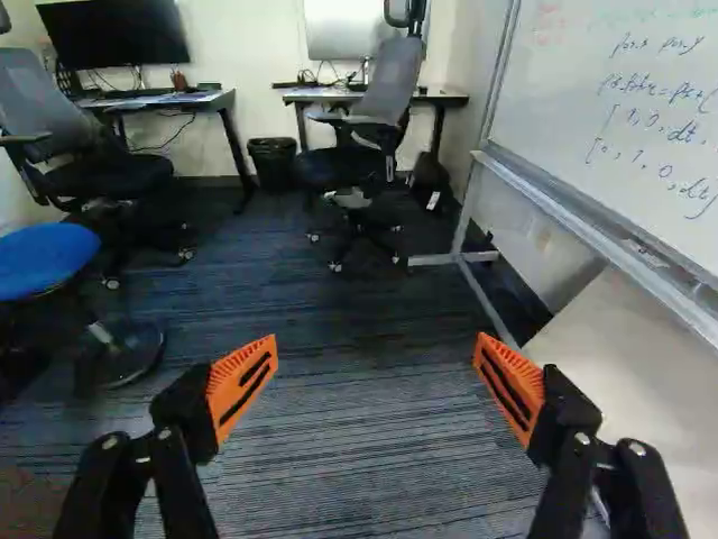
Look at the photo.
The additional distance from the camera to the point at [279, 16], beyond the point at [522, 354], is 0.61 m.
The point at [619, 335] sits 0.77 m from the camera.
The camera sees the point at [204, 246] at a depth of 1.73 m.
